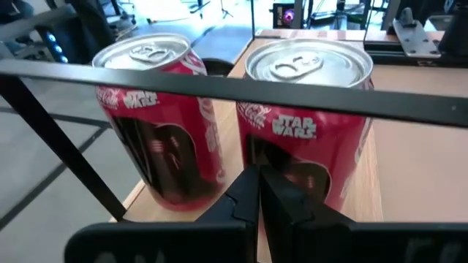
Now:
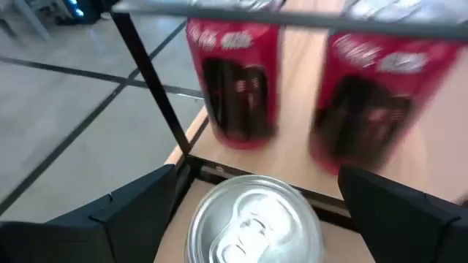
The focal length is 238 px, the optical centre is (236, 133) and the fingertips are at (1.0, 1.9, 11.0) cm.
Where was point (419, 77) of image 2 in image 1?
[313, 142]
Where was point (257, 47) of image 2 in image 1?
[165, 105]
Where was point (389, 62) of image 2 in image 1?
[279, 125]
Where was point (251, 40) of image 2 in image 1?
[157, 99]
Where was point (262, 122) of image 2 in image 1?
[198, 181]
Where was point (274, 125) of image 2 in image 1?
[215, 183]
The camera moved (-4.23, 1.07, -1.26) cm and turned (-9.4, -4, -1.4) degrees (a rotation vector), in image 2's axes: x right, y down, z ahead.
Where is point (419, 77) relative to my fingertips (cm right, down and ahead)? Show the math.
Same point in image 1: (313, 142)
Lens distortion: small
With the camera's turn undone = (313, 142) rotated by (9.4, 4, 1.4) degrees = (333, 105)
Disparity in x = 333 − 419 = -86 px
Pixels from centre = 333 − 236 = 97 px
Depth = (focal length × move right − pixels from centre × move ahead) ÷ disparity = (238 × (-4.23) − 97 × (-1.26)) ÷ (-86) = (-1006.74 − (-122.22)) ÷ (-86) = -884.52 ÷ (-86) = 10.3 cm
Right of the camera = (x − centre x) × depth ÷ focal length = (419 − 236) × 10.3 ÷ 238 = 7.9 cm
Down from the camera = (y − centre y) × depth ÷ focal length = (77 − 133) × 10.3 ÷ 238 = -2.4 cm
From the fingertips = (right, down, depth) − fingertips = (7.9, -2.4, 10.3) − (1.0, 1.9, 11.0) = (6.9, -4.3, -0.7) cm
Would the fingertips close on that exact spot? no
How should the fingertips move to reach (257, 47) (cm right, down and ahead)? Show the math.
Same point in image 1: (165, 105)
Lens distortion: small
With the camera's turn undone = (165, 105) rotated by (9.4, 4, 1.4) degrees = (182, 64)
Disparity in x = 182 − 257 = -75 px
Pixels from centre = 182 − 236 = -54 px
Depth = (focal length × move right − pixels from centre × move ahead) ÷ disparity = (238 × (-4.23) − (-54) × (-1.26)) ÷ (-75) = (-1006.74 − 68.04) ÷ (-75) = -1074.78 ÷ (-75) = 14.3 cm
Right of the camera = (x − centre x) × depth ÷ focal length = (257 − 236) × 14.3 ÷ 238 = 1.3 cm
Down from the camera = (y − centre y) × depth ÷ focal length = (47 − 133) × 14.3 ÷ 238 = -5.2 cm
From the fingertips = (right, down, depth) − fingertips = (1.3, -5.2, 14.3) − (1.0, 1.9, 11.0) = (0.3, -7.1, 3.3) cm
Would the fingertips close on that exact spot? no
